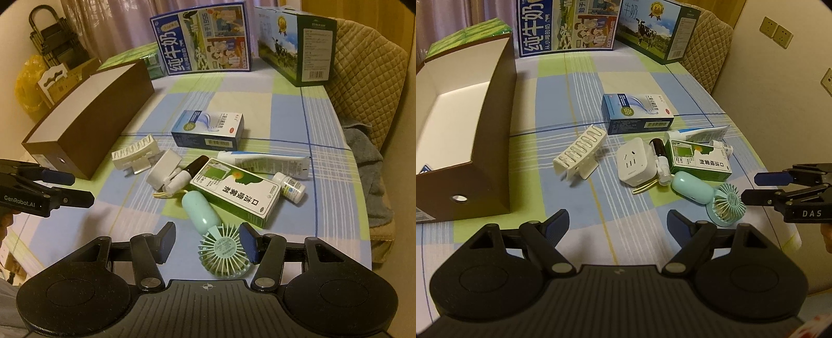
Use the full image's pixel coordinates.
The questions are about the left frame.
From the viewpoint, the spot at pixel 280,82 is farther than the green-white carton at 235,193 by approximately 21 cm.
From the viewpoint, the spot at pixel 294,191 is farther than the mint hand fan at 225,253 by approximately 4 cm.
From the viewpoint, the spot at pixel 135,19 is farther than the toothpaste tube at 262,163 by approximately 85 cm.
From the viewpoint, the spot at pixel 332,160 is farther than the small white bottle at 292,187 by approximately 5 cm.
